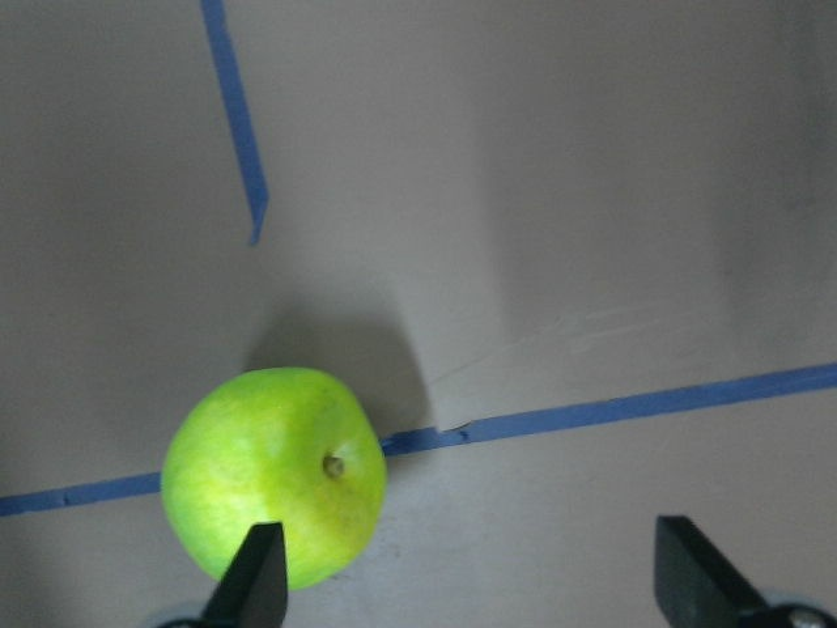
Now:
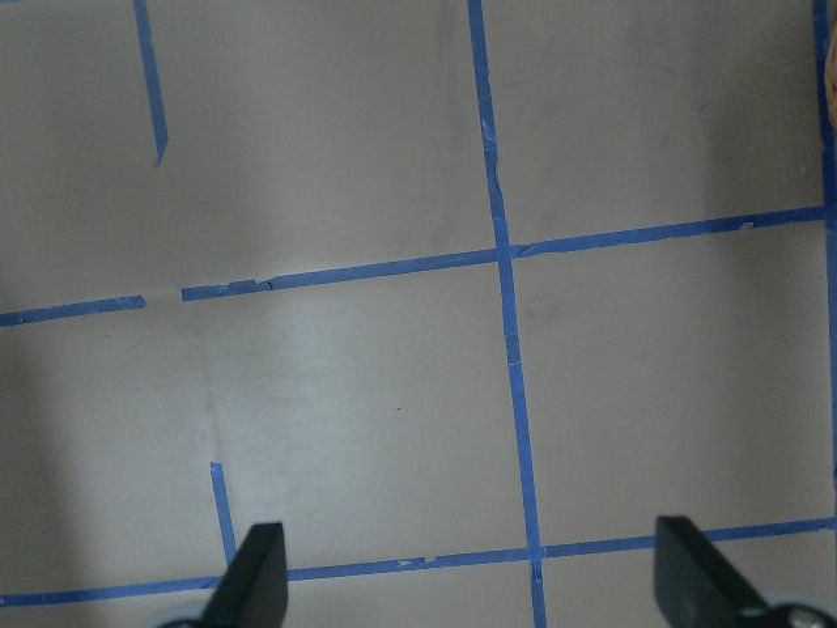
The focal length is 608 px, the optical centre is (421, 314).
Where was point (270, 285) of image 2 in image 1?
[463, 436]
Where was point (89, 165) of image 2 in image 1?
[145, 250]
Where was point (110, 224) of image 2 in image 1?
[186, 345]
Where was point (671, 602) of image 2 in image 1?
on the gripper
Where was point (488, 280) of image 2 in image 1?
out of view
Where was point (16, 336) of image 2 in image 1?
[58, 526]
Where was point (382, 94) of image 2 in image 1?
[666, 75]
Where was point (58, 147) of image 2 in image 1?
[92, 224]
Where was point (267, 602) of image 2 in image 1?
on the gripper
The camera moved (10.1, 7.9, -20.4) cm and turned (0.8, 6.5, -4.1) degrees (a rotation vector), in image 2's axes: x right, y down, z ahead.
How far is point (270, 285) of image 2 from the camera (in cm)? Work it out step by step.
Match in image 1: (463, 436)
Lens distortion: small
With the camera's turn undone = (463, 436) rotated by (-0.8, -6.5, 4.1) degrees = (385, 445)
Parallax in y = 445 - 285 = 160 px
Pixels from centre = 445 - 314 = 131 px
Depth = (focal length * move down - pixels from centre * move ahead) / parallax = (608 * 7.9 - 131 * (-20.4)) / 160 = (4803.2 - (-2672.4)) / 160 = 7475.6 / 160 = 46.7 cm
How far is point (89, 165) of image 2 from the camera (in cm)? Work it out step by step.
Match in image 1: (145, 250)
Lens distortion: small
With the camera's turn undone = (145, 250) rotated by (-0.8, -6.5, 4.1) degrees = (63, 232)
Parallax in y = 232 - 165 = 67 px
Pixels from centre = 232 - 314 = -82 px
Depth = (focal length * move down - pixels from centre * move ahead) / parallax = (608 * 7.9 - (-82) * (-20.4)) / 67 = (4803.2 - 1672.8) / 67 = 3130.4 / 67 = 46.7 cm
